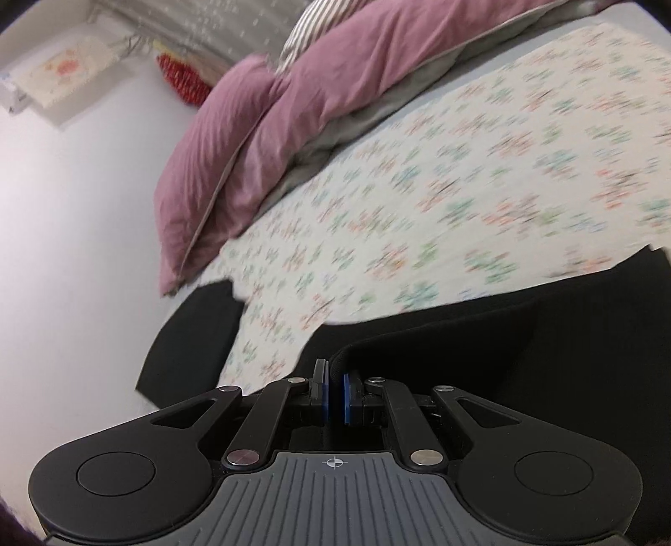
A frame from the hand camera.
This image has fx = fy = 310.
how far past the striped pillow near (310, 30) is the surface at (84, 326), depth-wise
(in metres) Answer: 0.372 m
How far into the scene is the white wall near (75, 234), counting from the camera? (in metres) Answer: 1.156 m
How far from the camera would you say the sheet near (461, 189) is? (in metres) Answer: 0.323 m
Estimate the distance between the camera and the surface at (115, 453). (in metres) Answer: 0.048 m
